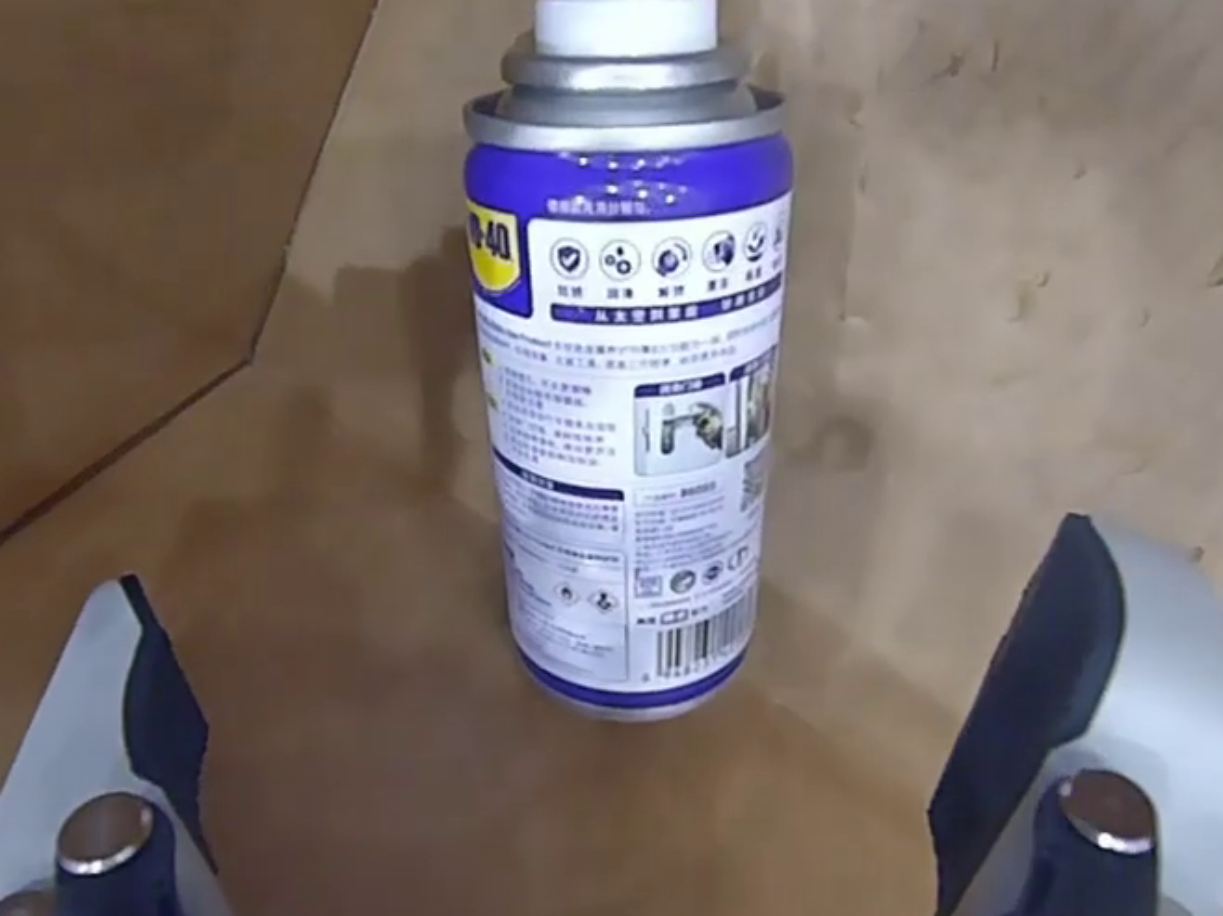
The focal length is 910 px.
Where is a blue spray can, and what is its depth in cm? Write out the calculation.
Position in the image: (631, 327)
Edge pixels: (474, 305), (783, 305)
Size in the image = 783 - 474 = 309 px
Physical size ~ 4.1 cm
Distance = focal length * physical size / size in the image = 910 * 4.1 / 309 = 12.1 cm
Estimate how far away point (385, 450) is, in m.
0.189
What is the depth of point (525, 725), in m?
0.155
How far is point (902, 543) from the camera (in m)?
0.175
